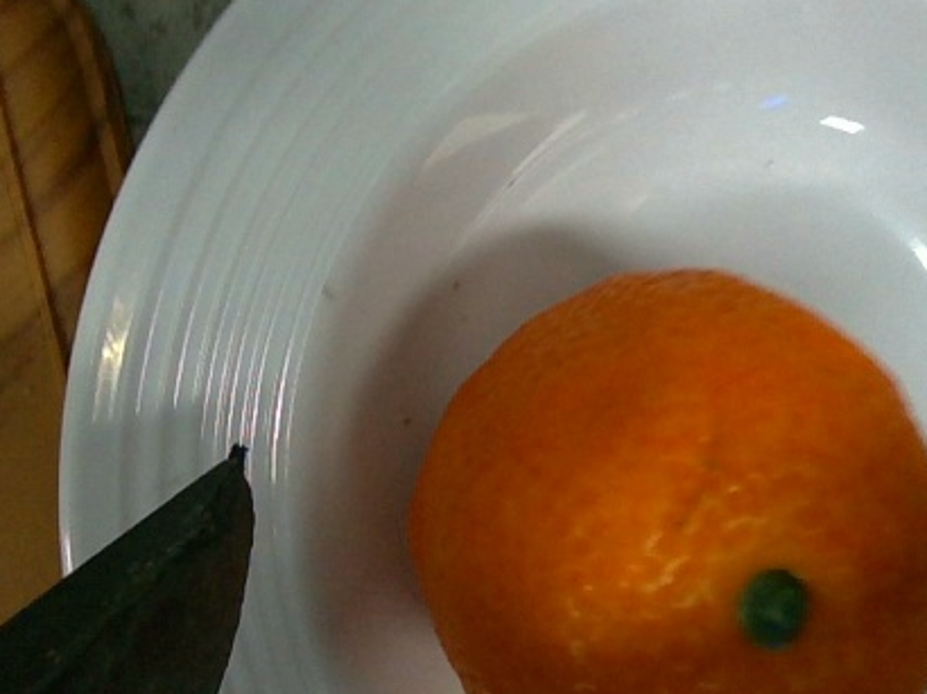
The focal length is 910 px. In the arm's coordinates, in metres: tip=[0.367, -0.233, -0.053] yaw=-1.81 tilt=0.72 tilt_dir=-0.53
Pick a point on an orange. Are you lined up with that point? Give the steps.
Orange: at (683, 545)
Where the gripper would land if it went straight down: (628, 498)
Gap right in the image: about 0.002 m
Gap up in the image: about -0.005 m
Image right, in the arm's axes = (cos(yaw), sin(yaw)) = (cos(-1.81), sin(-1.81)) = (-0.237, -0.972)
Image up, in the arm's axes = (-sin(yaw), cos(yaw)) = (0.972, -0.237)
Move = gap right * image right + gap up * image up = 0.002 * (-0.237, -0.972) + (-0.005) * (0.972, -0.237) = (-0.005, -0.001) m
New position = tip + move = (0.367, -0.233) + (-0.005, -0.001) = (0.362, -0.234) m
Distance to move = sqrt((-0.005)^2 + (-0.001)^2) = 0.005 m
Lined up (within 0.02 m)? 0.005 < 0.02, so yes
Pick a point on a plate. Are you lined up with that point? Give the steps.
Plate: at (720, 50)
Where the gripper would land if it went straight down: (628, 498)
Gap right in the image: about 0.027 m
Gap up in the image: about 0.071 m
Image right, in the arm's axes = (cos(yaw), sin(yaw)) = (cos(-1.81), sin(-1.81)) = (-0.237, -0.972)
Image up, in the arm's axes = (-sin(yaw), cos(yaw)) = (0.972, -0.237)
Move = gap right * image right + gap up * image up = 0.027 * (-0.237, -0.972) + 0.071 * (0.972, -0.237) = (0.063, -0.043) m
New position = tip + move = (0.367, -0.233) + (0.063, -0.043) = (0.430, -0.276) m
Distance to move = sqrt(0.063^2 + (-0.043)^2) = 0.076 m
Lined up (within 0.02 m)? 0.076 >= 0.02, so no
